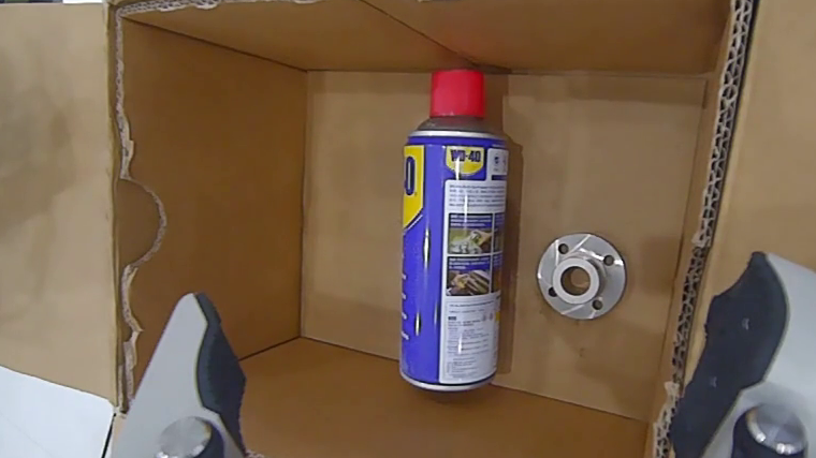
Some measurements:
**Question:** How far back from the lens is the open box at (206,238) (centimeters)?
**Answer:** 33.4 centimeters.

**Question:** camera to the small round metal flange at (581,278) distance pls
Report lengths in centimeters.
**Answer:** 33.5 centimeters.

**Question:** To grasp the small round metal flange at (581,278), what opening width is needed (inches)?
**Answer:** 2.3 inches.

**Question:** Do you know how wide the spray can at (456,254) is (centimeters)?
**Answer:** 6.3 centimeters.

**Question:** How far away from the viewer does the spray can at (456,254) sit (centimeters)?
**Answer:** 30.4 centimeters.

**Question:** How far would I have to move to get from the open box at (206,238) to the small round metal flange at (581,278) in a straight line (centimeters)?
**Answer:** 24.6 centimeters.

